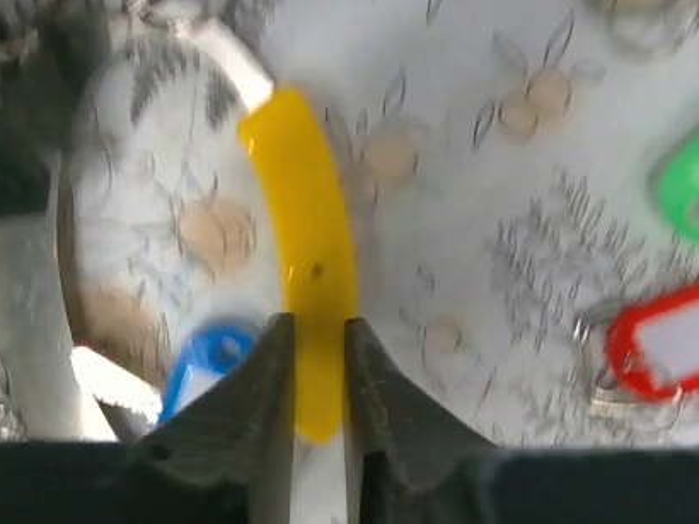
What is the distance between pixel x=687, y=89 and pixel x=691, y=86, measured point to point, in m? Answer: 0.001 m
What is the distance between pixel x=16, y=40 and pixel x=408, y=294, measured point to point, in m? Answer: 0.109 m
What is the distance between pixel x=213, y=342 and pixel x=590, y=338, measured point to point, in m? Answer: 0.086 m
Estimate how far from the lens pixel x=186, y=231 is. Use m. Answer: 0.155 m
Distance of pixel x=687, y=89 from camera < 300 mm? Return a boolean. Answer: True
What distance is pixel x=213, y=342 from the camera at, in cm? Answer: 15.6 cm
